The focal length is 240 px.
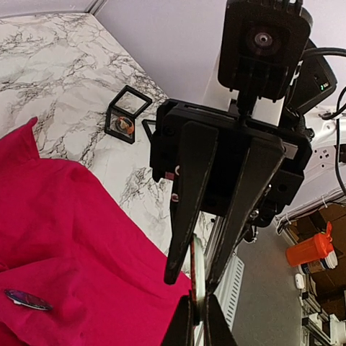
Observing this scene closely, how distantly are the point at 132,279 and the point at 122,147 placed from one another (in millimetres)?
258

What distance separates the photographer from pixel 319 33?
502mm

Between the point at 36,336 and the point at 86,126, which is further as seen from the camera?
the point at 86,126

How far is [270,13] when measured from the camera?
0.08m

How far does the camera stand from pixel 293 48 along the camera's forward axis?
0.09 metres

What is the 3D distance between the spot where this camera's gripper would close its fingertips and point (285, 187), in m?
0.10

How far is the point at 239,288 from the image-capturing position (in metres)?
0.51

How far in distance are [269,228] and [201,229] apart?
374 mm

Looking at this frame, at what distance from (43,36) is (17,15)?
107mm

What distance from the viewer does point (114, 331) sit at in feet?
0.93

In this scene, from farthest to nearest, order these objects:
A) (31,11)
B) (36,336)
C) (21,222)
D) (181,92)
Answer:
1. (181,92)
2. (31,11)
3. (21,222)
4. (36,336)

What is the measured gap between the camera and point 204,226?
1.779 feet

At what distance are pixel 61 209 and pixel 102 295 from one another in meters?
0.13

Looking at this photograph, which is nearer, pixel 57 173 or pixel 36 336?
pixel 36 336

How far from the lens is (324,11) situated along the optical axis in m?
0.46

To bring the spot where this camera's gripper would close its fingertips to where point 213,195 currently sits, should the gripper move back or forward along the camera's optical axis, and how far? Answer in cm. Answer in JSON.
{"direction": "forward", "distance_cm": 6.5}

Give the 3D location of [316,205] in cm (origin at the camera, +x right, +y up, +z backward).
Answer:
(51.1, -11.4, -75.8)

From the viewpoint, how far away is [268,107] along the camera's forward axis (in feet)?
0.54

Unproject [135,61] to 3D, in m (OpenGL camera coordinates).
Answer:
(-0.121, 0.341, -0.693)

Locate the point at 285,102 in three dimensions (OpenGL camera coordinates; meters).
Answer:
(0.094, 0.061, -0.184)

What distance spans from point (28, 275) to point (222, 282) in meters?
0.41

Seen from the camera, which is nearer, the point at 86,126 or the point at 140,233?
the point at 140,233

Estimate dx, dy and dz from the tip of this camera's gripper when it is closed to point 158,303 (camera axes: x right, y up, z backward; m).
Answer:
(-0.036, -0.152, -0.261)

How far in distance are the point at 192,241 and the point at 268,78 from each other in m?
0.08

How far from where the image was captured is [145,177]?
49.0cm

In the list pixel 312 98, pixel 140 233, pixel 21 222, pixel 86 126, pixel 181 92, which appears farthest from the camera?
pixel 181 92

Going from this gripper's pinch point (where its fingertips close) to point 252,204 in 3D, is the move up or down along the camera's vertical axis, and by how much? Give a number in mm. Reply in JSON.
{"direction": "up", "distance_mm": 41}
